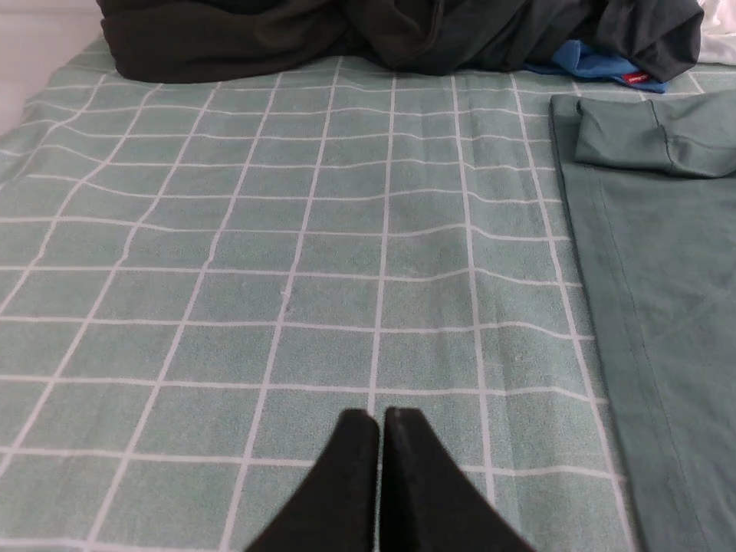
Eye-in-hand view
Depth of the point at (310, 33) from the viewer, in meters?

0.573 meters

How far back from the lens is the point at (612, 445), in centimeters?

27.4 centimeters

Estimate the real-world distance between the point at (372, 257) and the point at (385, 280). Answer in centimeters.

2.1 centimeters

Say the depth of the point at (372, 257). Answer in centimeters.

37.5 centimeters

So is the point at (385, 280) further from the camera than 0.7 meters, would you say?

No

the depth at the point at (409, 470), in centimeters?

9.2 centimeters

